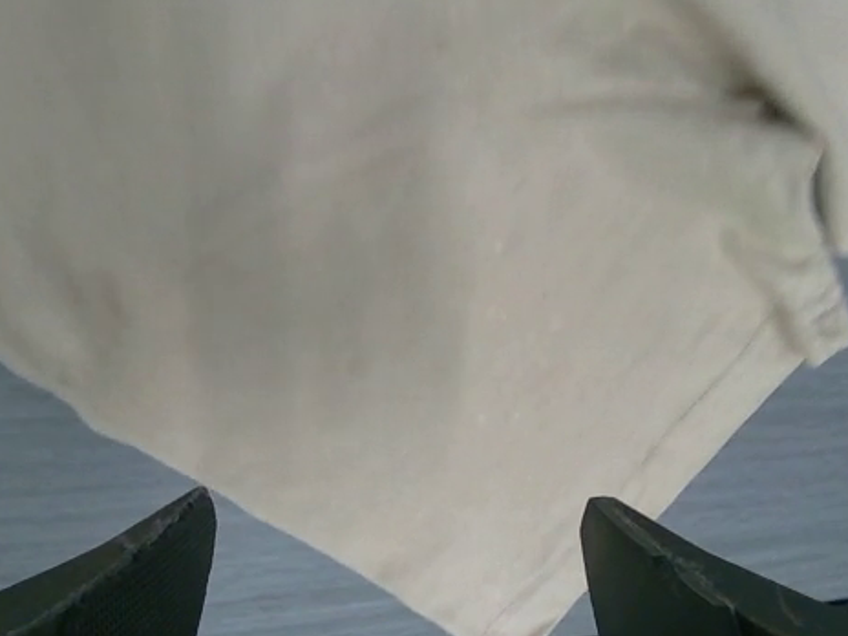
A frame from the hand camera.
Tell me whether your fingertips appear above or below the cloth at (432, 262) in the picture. Below
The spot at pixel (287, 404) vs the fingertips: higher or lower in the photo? Higher
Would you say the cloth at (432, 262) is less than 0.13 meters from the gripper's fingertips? Yes
